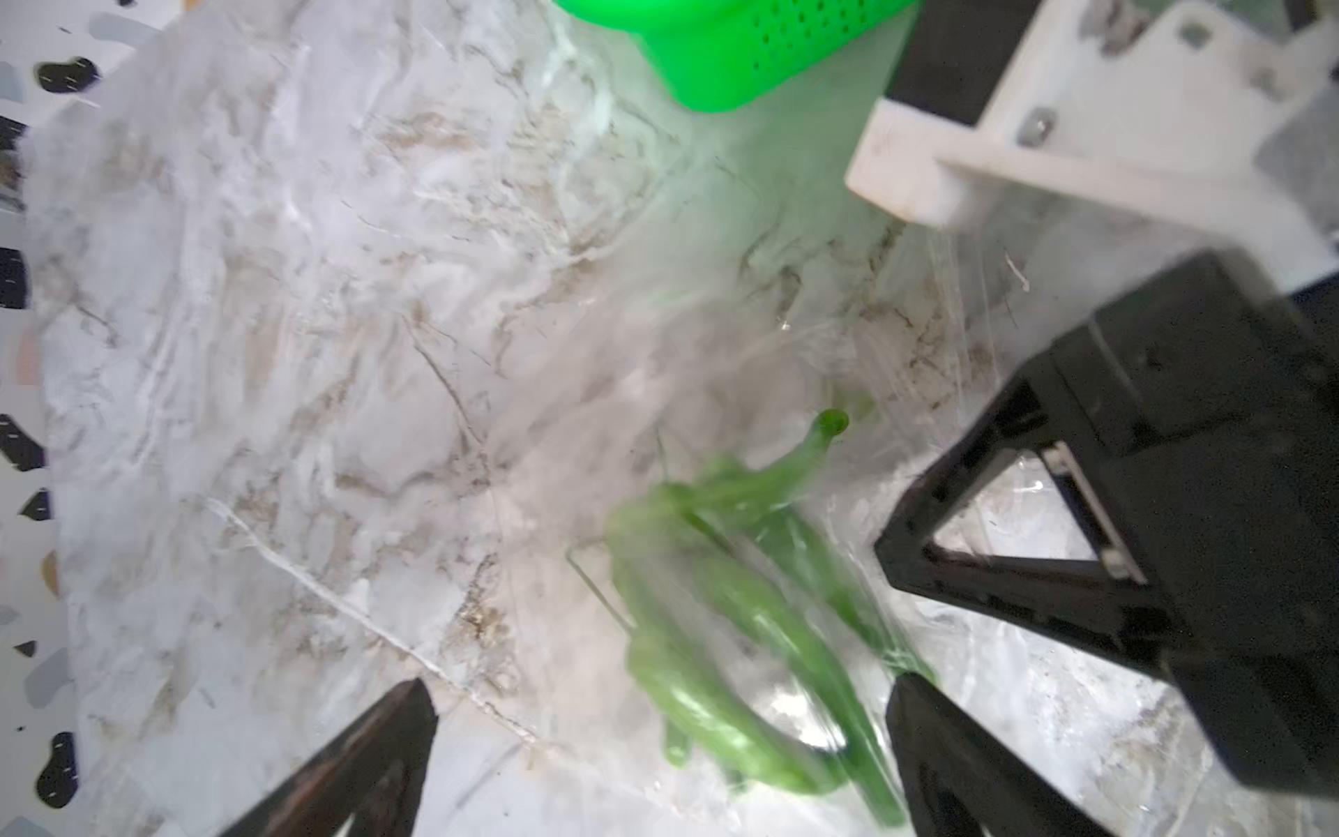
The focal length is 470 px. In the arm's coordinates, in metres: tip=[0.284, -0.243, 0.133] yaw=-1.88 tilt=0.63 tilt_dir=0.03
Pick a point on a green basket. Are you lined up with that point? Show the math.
Green basket: pixel (722, 50)
Spot straight below the gripper: (725, 585)
Error right in the image ≈ 0.008 m
Error up in the image ≈ 0.201 m
Image right, in the arm's axes = (cos(yaw), sin(yaw)) = (cos(-1.88), sin(-1.88)) = (-0.304, -0.953)
Image up, in the arm's axes = (-sin(yaw), cos(yaw)) = (0.953, -0.304)
Move = error right × image right + error up × image up = 0.008 × (-0.304, -0.953) + 0.201 × (0.953, -0.304) = (0.189, -0.069) m
Goal = tip + move = (0.284, -0.243) + (0.189, -0.069) = (0.473, -0.312) m
Length of the move = √(0.189² + (-0.069)²) = 0.201 m
Lined up (within 0.02 m)? 0.201 ≥ 0.02, so no
